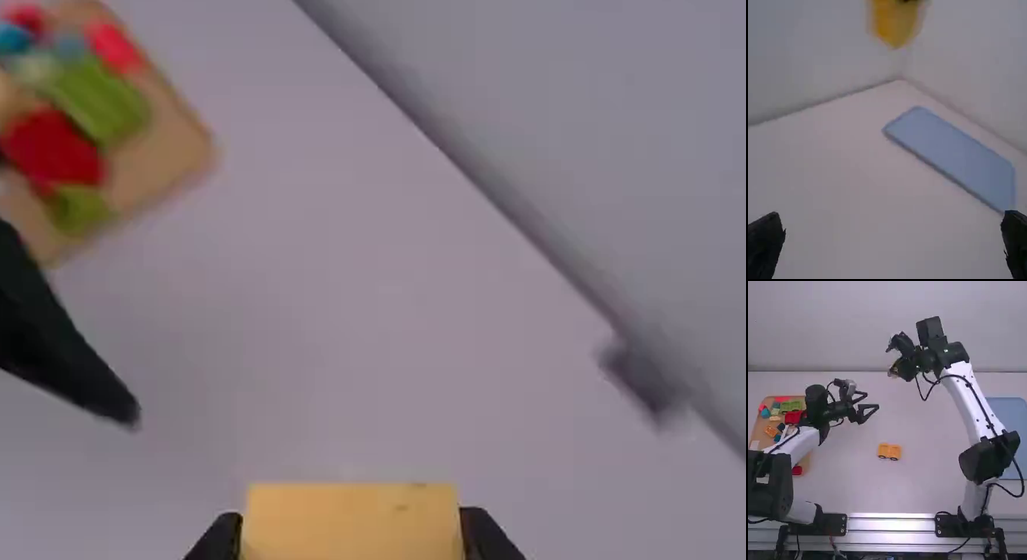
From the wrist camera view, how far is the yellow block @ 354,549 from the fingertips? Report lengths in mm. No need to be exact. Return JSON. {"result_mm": 11}
